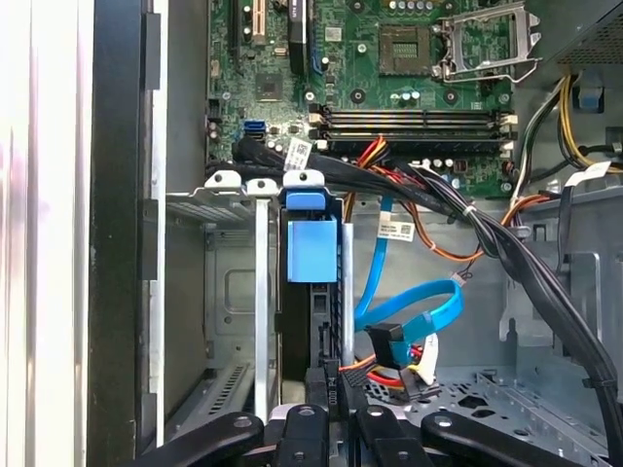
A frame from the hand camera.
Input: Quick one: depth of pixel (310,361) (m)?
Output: 0.169 meters.
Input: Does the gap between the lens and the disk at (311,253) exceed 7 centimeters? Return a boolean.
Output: True
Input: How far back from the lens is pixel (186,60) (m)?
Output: 0.246 meters.
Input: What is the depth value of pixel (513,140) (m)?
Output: 0.290 meters.
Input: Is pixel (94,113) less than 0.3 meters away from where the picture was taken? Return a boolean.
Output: True
